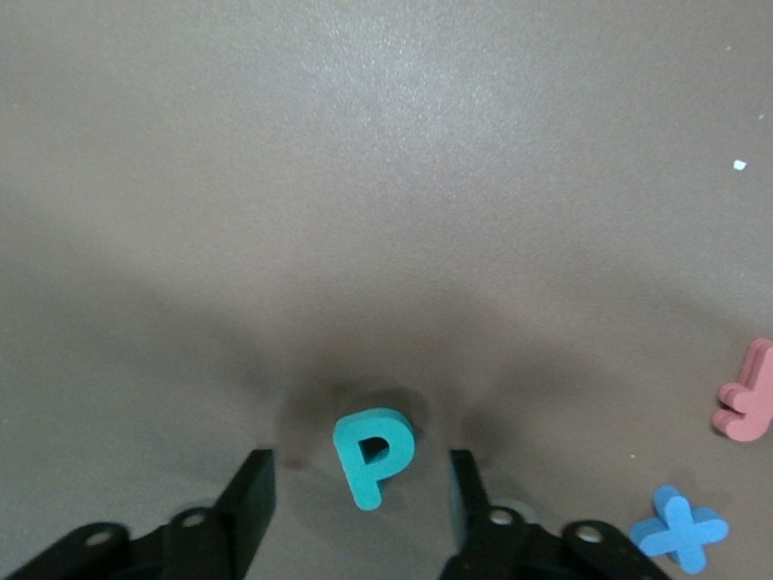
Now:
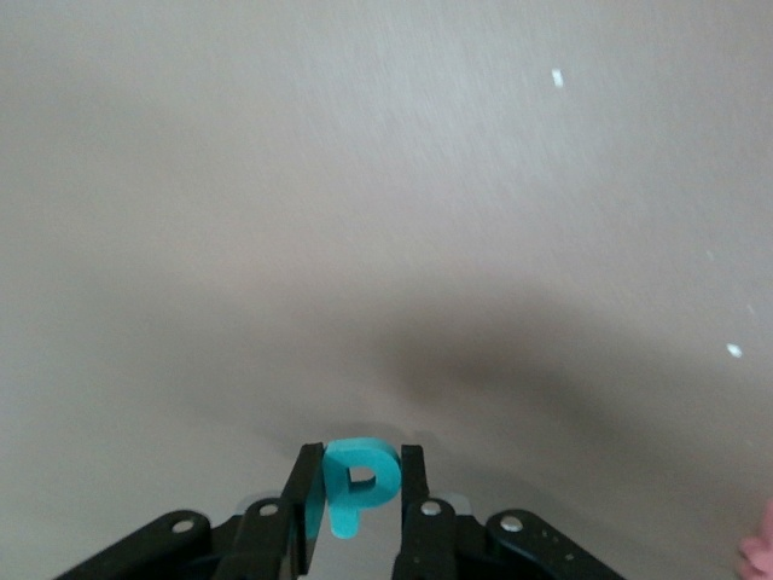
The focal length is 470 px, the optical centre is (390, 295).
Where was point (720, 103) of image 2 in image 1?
out of view
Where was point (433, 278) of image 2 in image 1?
[410, 57]
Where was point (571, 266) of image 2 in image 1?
[575, 55]
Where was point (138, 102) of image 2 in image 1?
out of view
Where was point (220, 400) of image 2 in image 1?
[117, 207]
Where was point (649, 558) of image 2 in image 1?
[625, 413]
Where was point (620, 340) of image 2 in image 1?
[620, 150]
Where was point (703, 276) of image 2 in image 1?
[716, 78]
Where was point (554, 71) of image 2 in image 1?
out of view
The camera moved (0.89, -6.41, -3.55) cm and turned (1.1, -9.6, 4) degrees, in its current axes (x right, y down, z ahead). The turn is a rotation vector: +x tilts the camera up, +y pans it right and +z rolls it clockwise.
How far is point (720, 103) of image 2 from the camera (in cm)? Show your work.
Same point in image 1: out of view, so can't triangulate
Depth ≈ 15.1 cm
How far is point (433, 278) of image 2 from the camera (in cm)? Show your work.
Same point in image 1: (410, 57)
Lens distortion: small
With the camera's turn undone = (410, 57) rotated by (-1.1, 9.6, -4) degrees = (473, 60)
Disparity in y = 60 − 278 = -218 px
Pixels from centre = 60 − 295 = -235 px
Depth = (focal length × move down − pixels from centre × move ahead) ÷ disparity = (470 × (-6.41) − (-235) × (-3.55)) ÷ (-218) = (-3012.7 − 834.25) ÷ (-218) = -3846.95 ÷ (-218) = 17.6 cm
